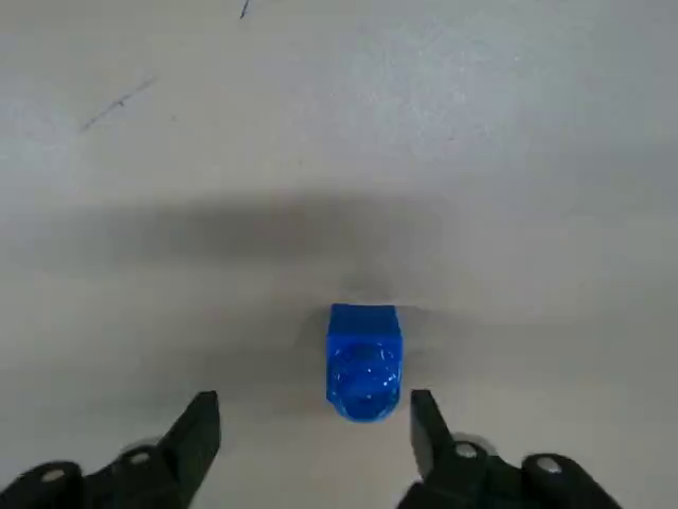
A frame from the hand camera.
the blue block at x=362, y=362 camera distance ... 16 cm
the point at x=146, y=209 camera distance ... 19 cm
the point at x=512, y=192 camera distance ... 18 cm
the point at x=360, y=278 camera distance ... 19 cm
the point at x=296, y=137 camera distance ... 18 cm
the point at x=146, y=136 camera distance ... 18 cm
